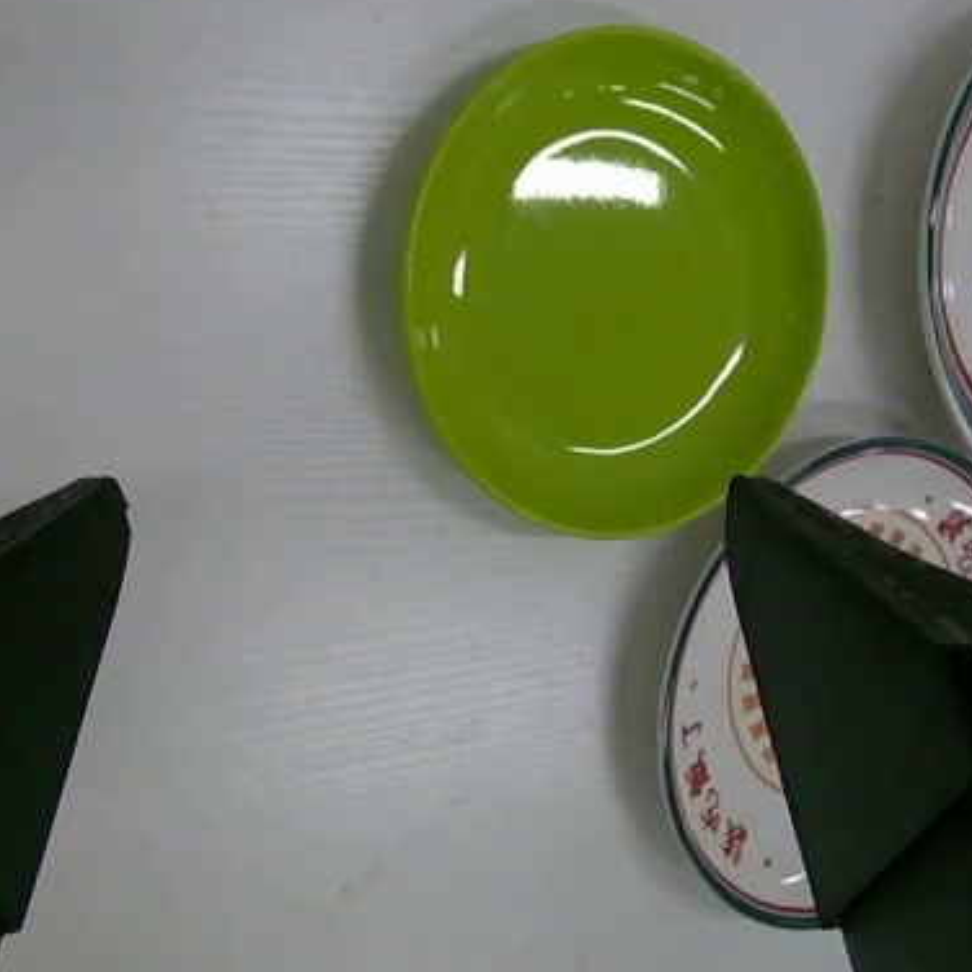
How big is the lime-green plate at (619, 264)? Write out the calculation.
Real span ≈ 15.0 cm
Opposite edges: (596, 536), (635, 28)
Span in the image = √((635 - 596)² + (536 - 28)²) = 509 px
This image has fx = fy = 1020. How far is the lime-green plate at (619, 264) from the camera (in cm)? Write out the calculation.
Distance = focal length × real span / span in the image = 1020 × 15.0 / 509 = 30.1 cm
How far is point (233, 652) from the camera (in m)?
0.275
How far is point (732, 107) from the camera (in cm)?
31.1
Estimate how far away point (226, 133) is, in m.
0.261
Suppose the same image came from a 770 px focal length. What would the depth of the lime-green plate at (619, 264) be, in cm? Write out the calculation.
Distance = focal length × real span / span in the image = 770 × 15.0 / 509 = 22.7 cm
